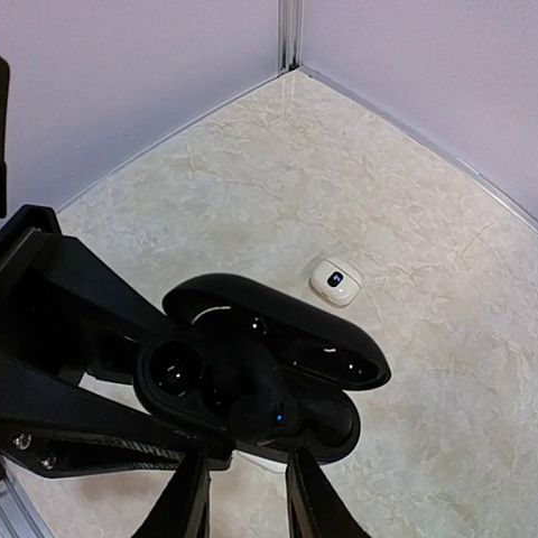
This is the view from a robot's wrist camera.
**depth of the white case
[centimetres] Roughly is fine.**
40cm

**Give a pixel on the black charging case, and its distance along the optical axis in centimetres.**
[331, 359], 10cm

